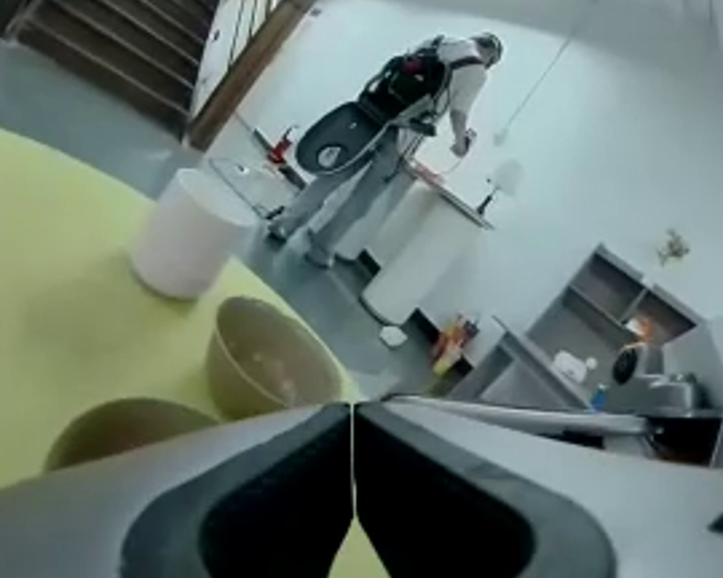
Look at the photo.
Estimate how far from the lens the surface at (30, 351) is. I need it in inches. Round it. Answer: Its depth is about 8 inches.
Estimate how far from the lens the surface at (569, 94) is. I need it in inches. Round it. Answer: Its depth is about 84 inches.
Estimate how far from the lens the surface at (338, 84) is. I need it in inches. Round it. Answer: Its depth is about 141 inches.
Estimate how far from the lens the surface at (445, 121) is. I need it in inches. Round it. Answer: Its depth is about 106 inches.
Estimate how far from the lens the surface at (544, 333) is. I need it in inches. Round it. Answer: Its depth is about 76 inches.
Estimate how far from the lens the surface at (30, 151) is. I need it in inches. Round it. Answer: Its depth is about 13 inches.
